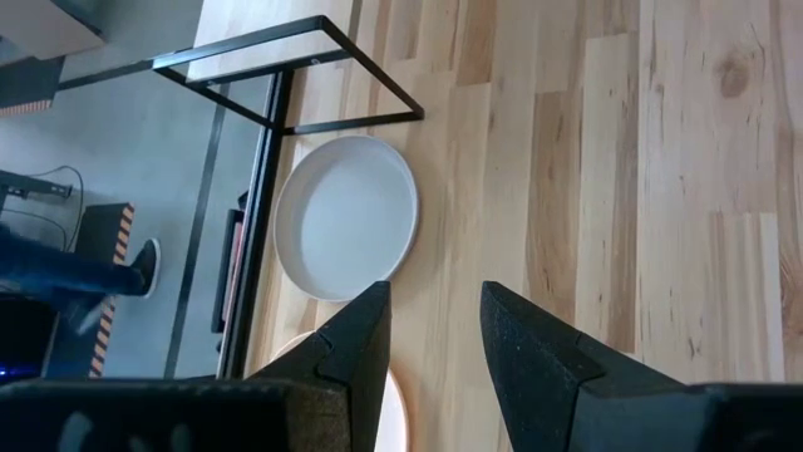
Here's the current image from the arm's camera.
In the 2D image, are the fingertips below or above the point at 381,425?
Above

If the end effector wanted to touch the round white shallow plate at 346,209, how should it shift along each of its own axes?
Left 76 mm / down 81 mm / forward 347 mm

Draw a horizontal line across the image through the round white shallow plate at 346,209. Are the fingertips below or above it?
Below

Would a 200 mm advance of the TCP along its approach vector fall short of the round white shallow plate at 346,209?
Yes

